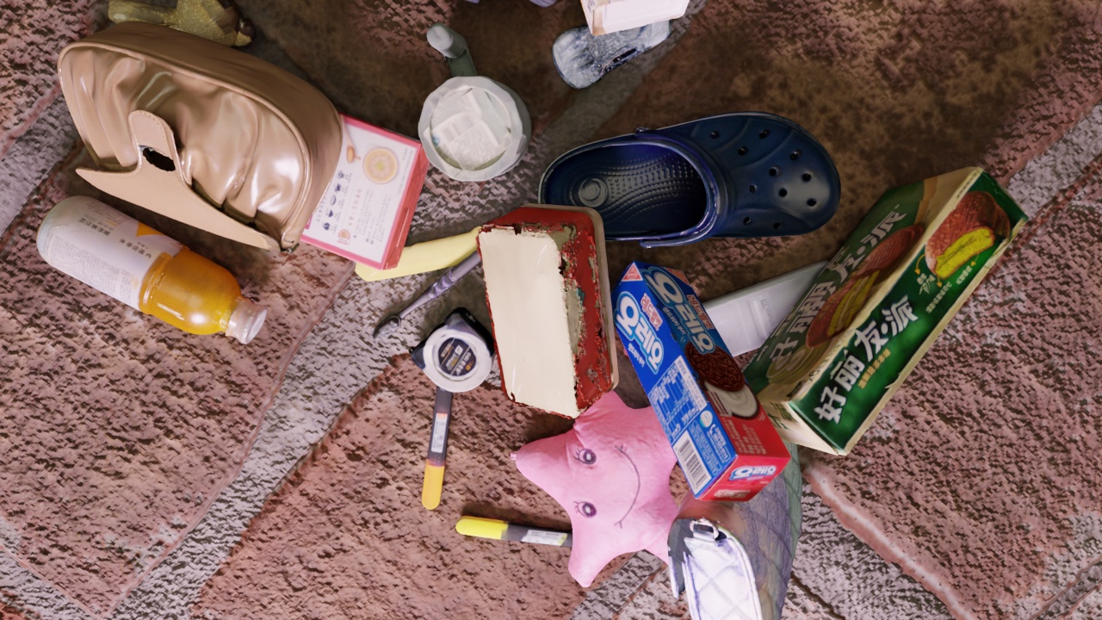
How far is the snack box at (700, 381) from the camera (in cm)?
62.5
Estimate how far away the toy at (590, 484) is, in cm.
71.4
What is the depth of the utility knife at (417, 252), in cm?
70.3
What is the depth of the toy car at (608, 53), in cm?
65.2
